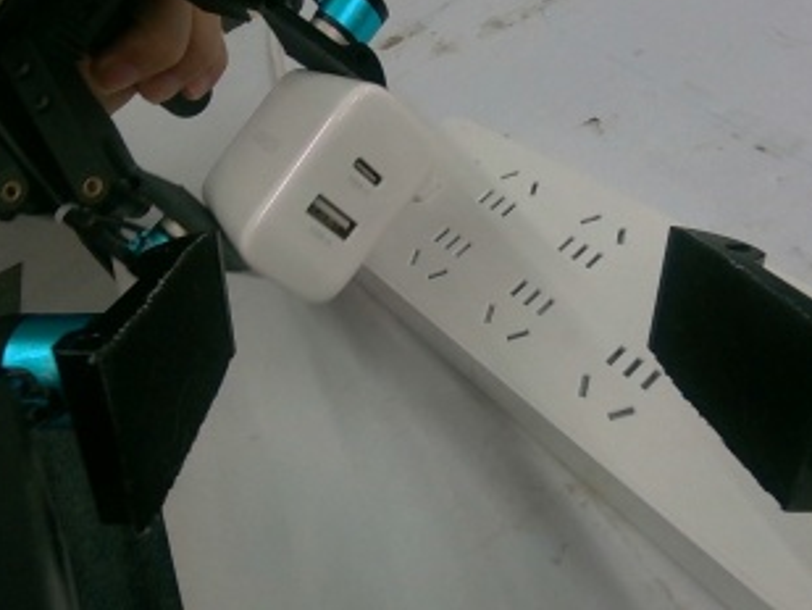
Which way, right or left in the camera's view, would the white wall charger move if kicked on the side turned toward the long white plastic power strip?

Left

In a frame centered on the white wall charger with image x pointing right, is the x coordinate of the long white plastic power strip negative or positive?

Positive

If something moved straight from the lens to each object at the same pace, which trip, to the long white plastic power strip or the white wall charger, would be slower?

The long white plastic power strip

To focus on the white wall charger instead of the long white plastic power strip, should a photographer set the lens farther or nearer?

Nearer

